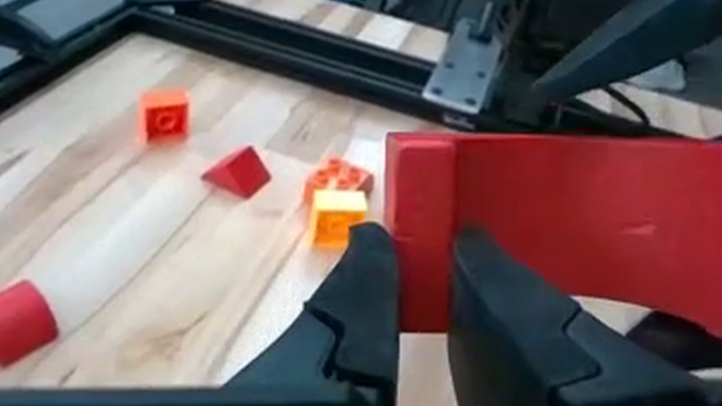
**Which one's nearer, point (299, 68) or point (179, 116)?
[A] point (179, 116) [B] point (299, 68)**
A

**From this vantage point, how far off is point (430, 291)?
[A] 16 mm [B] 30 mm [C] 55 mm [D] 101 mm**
D

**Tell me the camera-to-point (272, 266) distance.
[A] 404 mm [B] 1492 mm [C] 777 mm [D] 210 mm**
A

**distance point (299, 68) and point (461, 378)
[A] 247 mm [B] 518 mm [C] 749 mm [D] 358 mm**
B

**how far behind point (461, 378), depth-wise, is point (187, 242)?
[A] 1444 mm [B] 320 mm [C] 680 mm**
B

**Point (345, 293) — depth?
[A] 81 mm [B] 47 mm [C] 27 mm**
A

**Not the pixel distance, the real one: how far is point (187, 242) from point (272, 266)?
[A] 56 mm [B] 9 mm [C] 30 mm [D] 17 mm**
A

